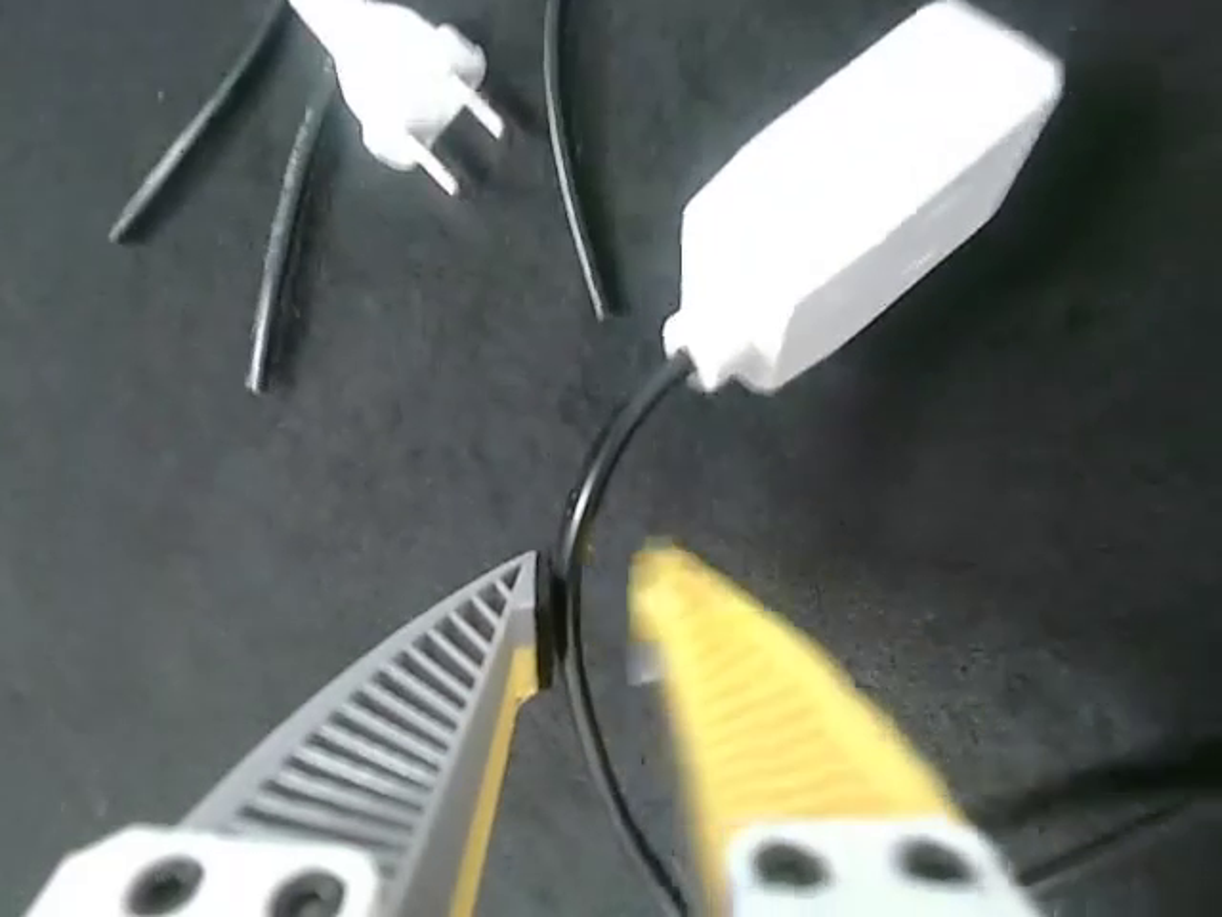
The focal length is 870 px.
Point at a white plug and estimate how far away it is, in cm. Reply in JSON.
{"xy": [409, 71], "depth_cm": 15.0}
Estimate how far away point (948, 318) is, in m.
0.137
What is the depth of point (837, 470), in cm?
14.4
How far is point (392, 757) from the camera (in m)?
0.087
